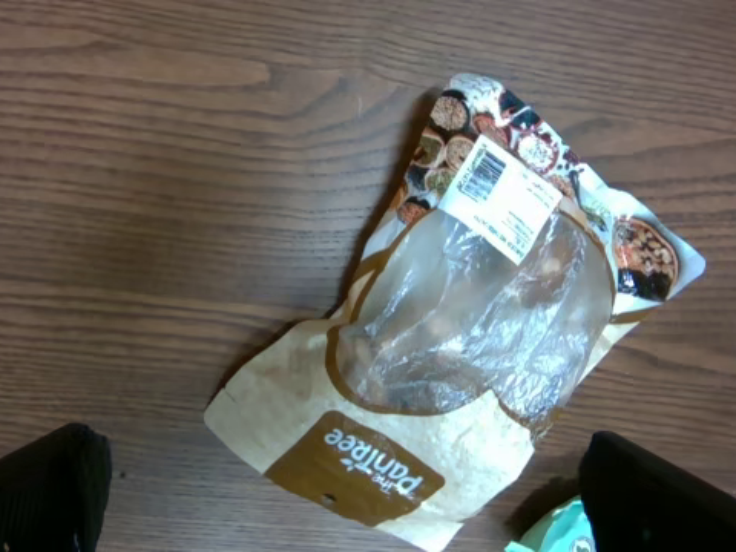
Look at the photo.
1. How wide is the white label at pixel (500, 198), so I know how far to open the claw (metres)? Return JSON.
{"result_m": 0.044}
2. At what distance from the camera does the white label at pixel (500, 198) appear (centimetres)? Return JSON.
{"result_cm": 21.6}
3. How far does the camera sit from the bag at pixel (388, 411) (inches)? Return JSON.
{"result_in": 8.7}
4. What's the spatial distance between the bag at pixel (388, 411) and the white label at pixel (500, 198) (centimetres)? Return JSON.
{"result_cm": 10.6}
